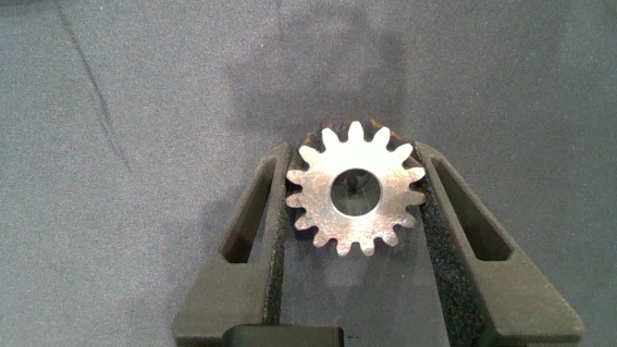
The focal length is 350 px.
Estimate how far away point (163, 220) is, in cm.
13.4
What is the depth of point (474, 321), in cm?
7.0
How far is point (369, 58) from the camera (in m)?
0.118
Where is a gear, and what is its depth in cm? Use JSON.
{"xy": [357, 165], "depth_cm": 9.5}
